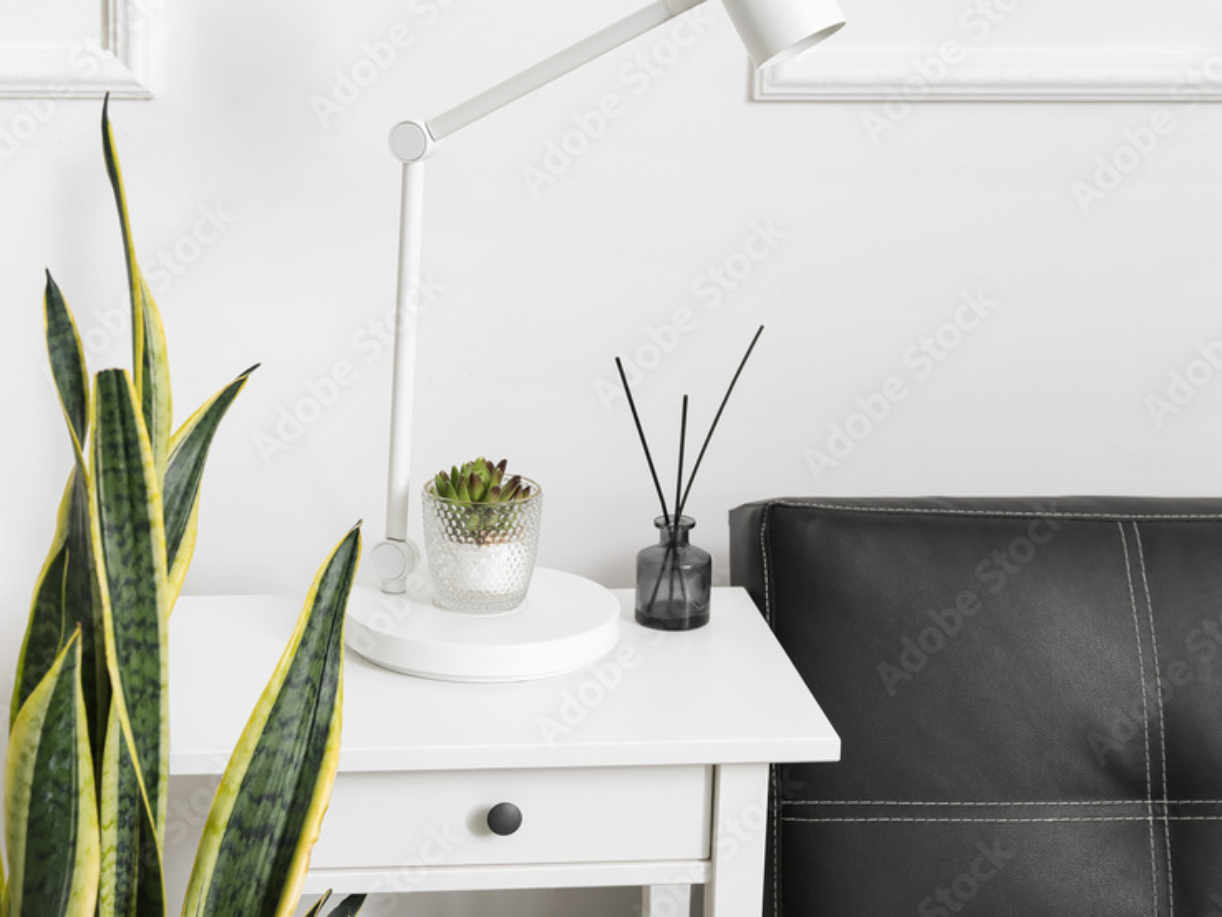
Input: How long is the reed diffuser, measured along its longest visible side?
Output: Approximately 0.21 m.
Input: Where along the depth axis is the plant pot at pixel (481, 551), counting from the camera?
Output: About 1.25 m.
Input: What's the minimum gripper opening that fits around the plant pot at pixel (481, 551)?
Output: It's about 0.07 m across.
